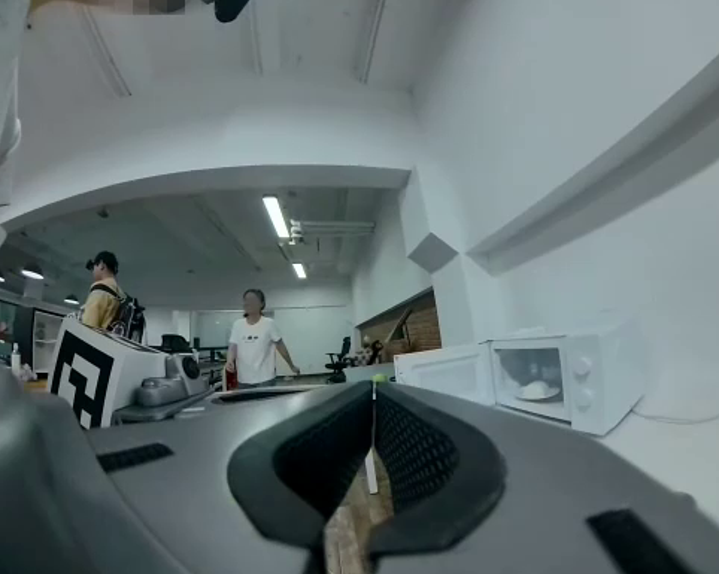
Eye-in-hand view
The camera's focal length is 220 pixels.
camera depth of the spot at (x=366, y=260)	171.8in.
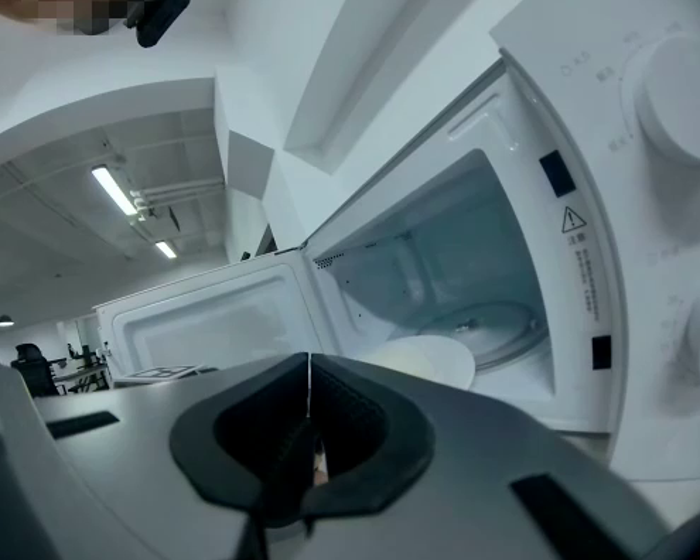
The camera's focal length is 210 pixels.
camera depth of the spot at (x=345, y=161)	27.2in.
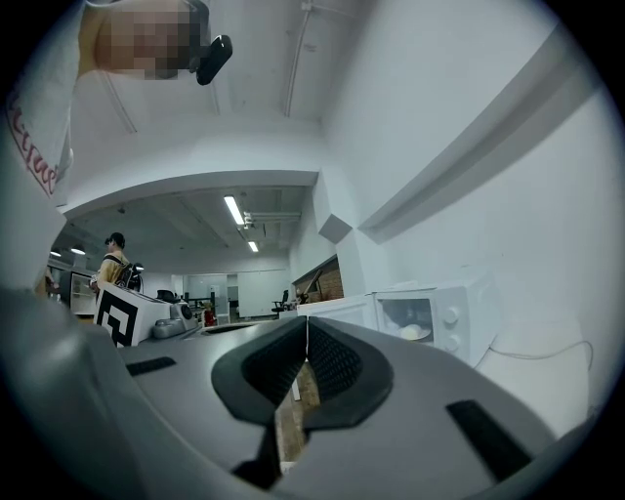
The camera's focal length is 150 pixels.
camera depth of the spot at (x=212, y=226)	170.6in.
